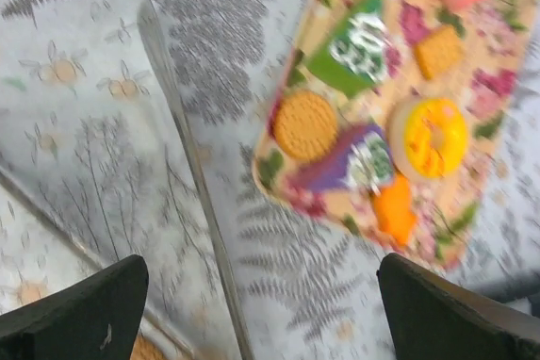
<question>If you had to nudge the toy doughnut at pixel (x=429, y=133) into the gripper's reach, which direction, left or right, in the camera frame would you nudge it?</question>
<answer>left</answer>
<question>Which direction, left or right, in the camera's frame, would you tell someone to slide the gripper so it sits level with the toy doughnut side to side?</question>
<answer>right</answer>
